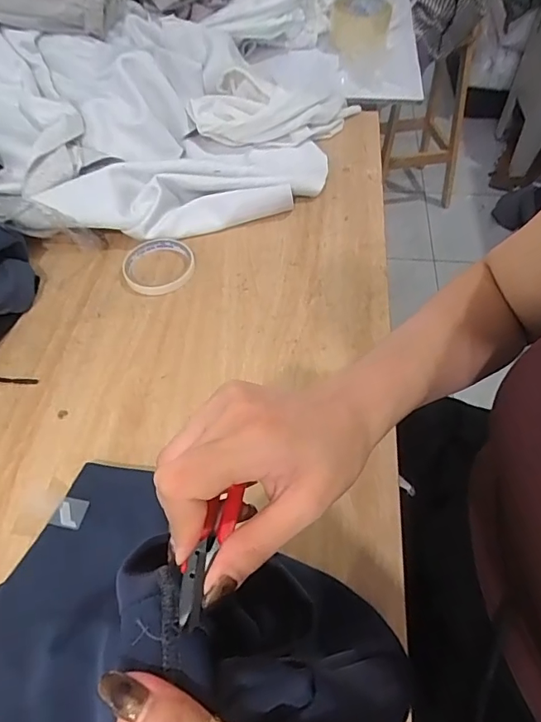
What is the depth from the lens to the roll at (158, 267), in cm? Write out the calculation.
Edges: (121, 267), (194, 266)
Real span parallel to the image plane ≈ 9.1 cm
Span in pixels = √((194 - 121)² + (267 - 266)²) = 73 px
Focal length ≈ 490 px
Depth = focal length · real span / span in pixels = 490 · 9.1 / 73 = 61.1 cm
